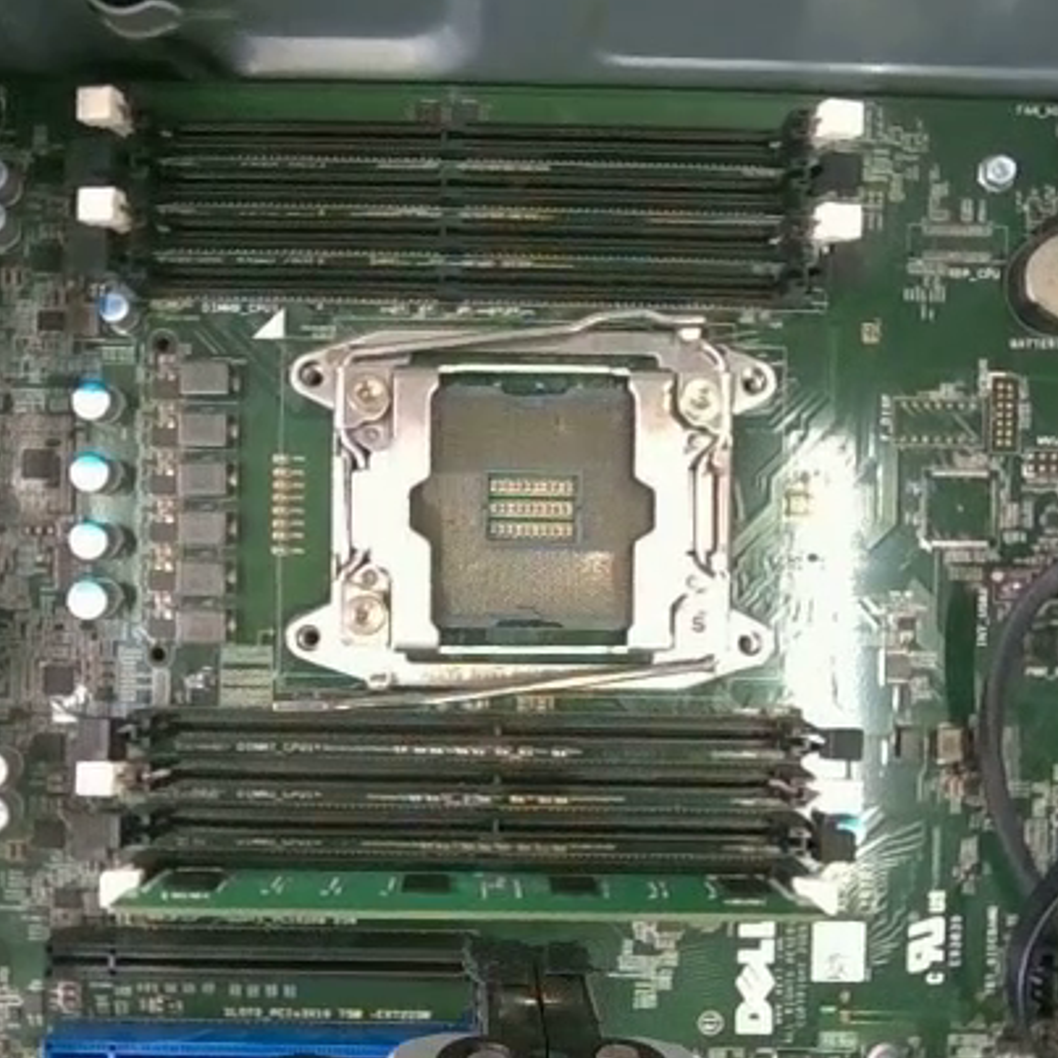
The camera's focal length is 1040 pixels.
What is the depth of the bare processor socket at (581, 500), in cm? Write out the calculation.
True size ≈ 8.4 cm
Endpoints: (334, 500), (728, 500)
Size in the image = 728 - 334 = 394 px
Depth = focal length * true size / size in the image = 1040 * 8.4 / 394 = 22.2 cm
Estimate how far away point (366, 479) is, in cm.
21.8
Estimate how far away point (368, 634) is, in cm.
21.7
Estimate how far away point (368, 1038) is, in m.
0.222
